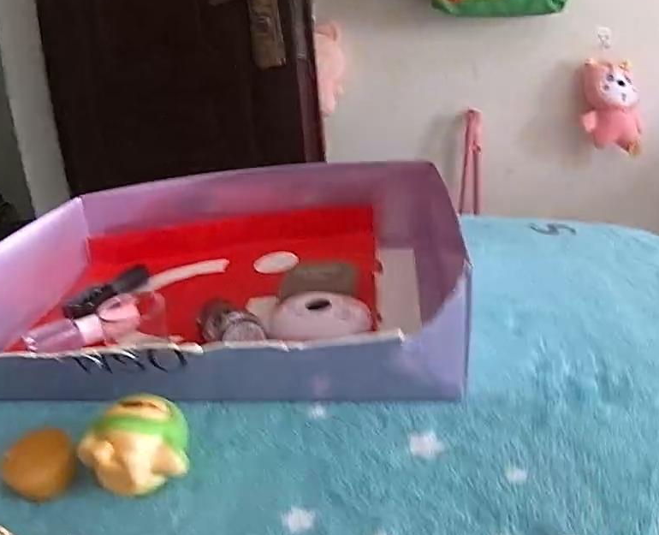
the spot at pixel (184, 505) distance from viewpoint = 18 cm
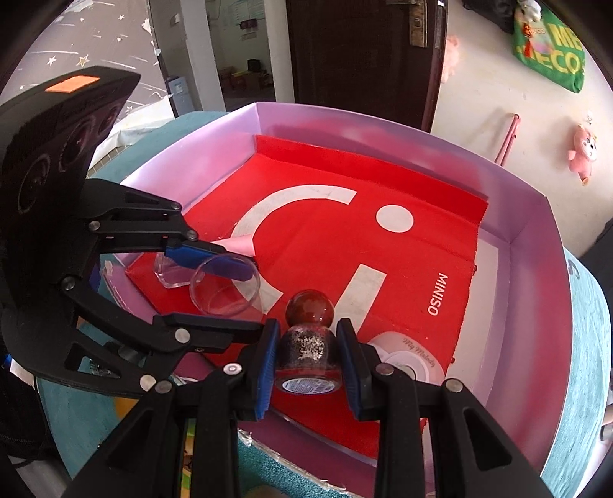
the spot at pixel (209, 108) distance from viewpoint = 174 cm
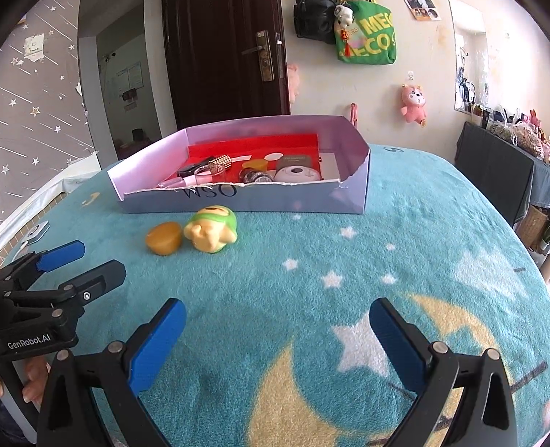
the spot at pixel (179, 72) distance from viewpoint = 105 cm
